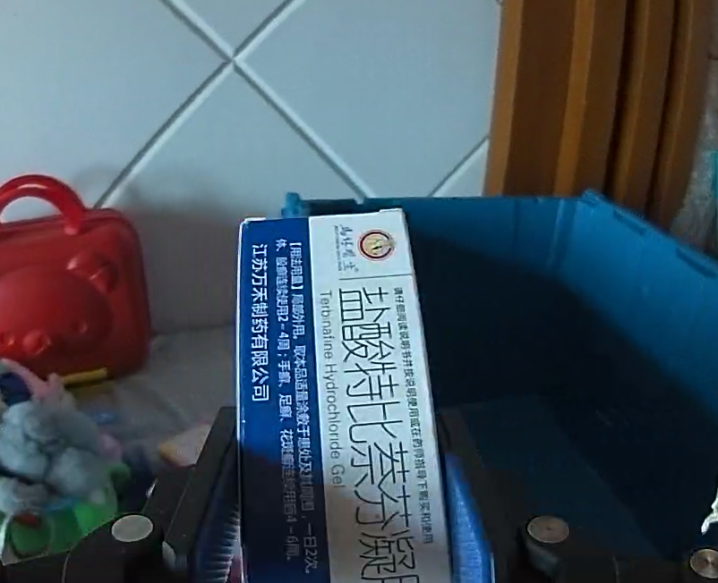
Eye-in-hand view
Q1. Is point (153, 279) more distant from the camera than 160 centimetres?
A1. nope

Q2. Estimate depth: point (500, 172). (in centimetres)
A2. 89.8 centimetres

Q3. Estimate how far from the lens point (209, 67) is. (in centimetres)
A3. 74.8 centimetres

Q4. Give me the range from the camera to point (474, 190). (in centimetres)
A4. 101.1 centimetres

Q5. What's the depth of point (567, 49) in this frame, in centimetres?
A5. 82.5 centimetres

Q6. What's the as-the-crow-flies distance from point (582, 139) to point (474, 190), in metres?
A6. 0.230 metres

